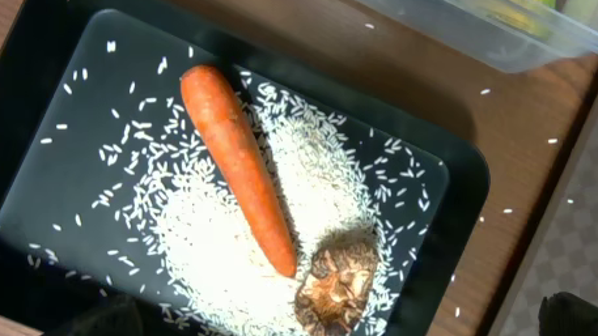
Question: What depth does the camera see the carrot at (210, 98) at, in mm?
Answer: around 238mm

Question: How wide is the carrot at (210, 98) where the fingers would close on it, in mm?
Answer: around 24mm

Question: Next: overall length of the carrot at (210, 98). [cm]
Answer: around 13.2cm

